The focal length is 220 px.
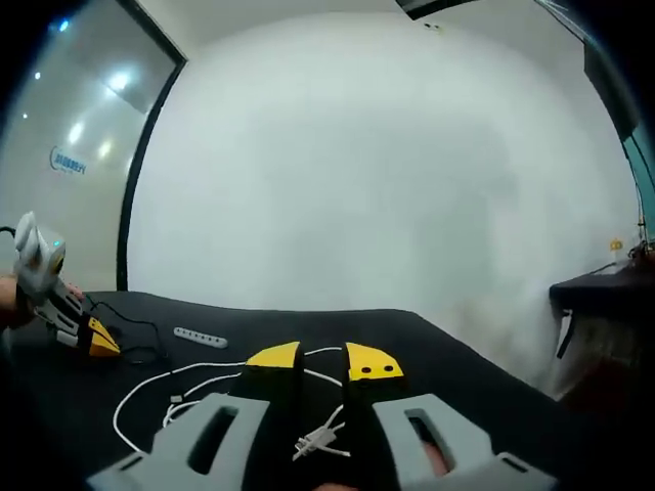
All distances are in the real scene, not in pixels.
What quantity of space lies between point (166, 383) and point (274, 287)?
0.482 metres

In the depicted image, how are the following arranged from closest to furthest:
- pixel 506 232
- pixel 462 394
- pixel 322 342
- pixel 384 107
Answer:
pixel 462 394, pixel 322 342, pixel 506 232, pixel 384 107

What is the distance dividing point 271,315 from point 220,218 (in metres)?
0.375

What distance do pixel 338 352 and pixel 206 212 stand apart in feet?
2.153

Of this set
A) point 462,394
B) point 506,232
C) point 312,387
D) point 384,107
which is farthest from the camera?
point 384,107

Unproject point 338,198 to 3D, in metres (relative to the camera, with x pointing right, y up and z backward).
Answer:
(0.037, 0.132, -0.628)

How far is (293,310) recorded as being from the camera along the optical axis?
616 millimetres

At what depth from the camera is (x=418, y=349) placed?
0.269 m

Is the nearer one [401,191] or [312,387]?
[312,387]

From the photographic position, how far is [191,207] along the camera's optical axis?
2.283 feet

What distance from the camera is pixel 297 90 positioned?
0.689 meters

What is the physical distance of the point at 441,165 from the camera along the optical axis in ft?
1.939

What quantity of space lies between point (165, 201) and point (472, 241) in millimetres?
1162

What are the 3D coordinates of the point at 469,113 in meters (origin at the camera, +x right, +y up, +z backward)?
(0.560, 0.510, -0.586)

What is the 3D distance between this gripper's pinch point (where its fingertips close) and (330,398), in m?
0.102

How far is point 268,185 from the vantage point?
0.662m

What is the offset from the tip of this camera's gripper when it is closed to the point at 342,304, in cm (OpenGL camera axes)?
(3.6, -11.9, -47.3)

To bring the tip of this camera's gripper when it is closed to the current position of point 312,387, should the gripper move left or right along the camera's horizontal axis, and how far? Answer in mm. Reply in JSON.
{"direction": "left", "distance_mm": 25}

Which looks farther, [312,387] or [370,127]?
[370,127]

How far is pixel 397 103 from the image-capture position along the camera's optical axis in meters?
0.629

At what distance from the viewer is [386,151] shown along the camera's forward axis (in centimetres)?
62.0

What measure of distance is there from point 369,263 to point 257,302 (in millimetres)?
362

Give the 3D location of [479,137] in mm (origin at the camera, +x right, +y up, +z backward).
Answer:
(568, 392, -574)

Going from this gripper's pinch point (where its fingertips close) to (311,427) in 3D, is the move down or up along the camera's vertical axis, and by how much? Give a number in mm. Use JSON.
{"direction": "down", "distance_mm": 90}

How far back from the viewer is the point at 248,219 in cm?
66.0

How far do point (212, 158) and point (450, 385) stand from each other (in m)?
0.922

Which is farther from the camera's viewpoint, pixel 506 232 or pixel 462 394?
pixel 506 232
